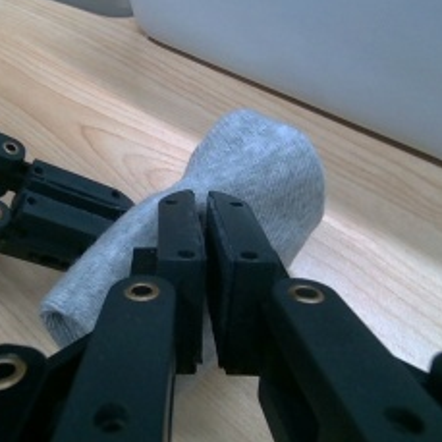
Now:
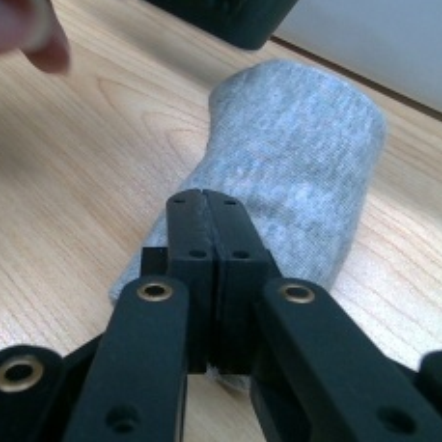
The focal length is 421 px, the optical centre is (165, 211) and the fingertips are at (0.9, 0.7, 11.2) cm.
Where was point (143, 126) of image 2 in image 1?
[125, 168]
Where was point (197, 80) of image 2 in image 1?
[171, 121]
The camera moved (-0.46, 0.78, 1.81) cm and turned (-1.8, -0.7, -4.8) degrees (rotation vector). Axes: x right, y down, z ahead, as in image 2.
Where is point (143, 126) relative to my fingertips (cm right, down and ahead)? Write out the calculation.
Match in image 1: (125, 168)
Lens distortion: small
Without the rotation = (125, 168) rotated by (1.8, 0.7, 4.8) degrees = (134, 152)
Disparity in y = 152 - 126 = 26 px
Pixels from centre = 152 - 211 = -59 px
Depth = (focal length * move down - pixels from centre * move ahead) / disparity = (421 * 0.78 - (-59) * 1.81) / 26 = (328.38 - (-106.79)) / 26 = 435.17 / 26 = 16.7 cm
Right of the camera = (x - centre x) * depth / focal length = (143 - 165) * 16.7 / 421 = -0.9 cm
Down from the camera = (y - centre y) * depth / focal length = (126 - 211) * 16.7 / 421 = -3.4 cm
From the fingertips = (right, down, depth) - fingertips = (-0.9, -3.4, 16.7) - (0.9, 0.7, 11.2) = (-1.8, -4.1, 5.5) cm
Would closing now pinch that exact spot? no
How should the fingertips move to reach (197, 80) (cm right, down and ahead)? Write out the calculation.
Match in image 1: (171, 121)
Lens distortion: small
Without the rotation = (171, 121) rotated by (1.8, 0.7, 4.8) degrees = (184, 108)
Disparity in y = 108 - 80 = 28 px
Pixels from centre = 108 - 211 = -103 px
Depth = (focal length * move down - pixels from centre * move ahead) / disparity = (421 * 0.78 - (-103) * 1.81) / 28 = (328.38 - (-186.43)) / 28 = 514.81 / 28 = 18.4 cm
Right of the camera = (x - centre x) * depth / focal length = (197 - 165) * 18.4 / 421 = 1.4 cm
Down from the camera = (y - centre y) * depth / focal length = (80 - 211) * 18.4 / 421 = -5.7 cm
From the fingertips = (right, down, depth) - fingertips = (1.4, -5.7, 18.4) - (0.9, 0.7, 11.2) = (0.5, -6.4, 7.2) cm
Would closing now pinch that exact spot? no
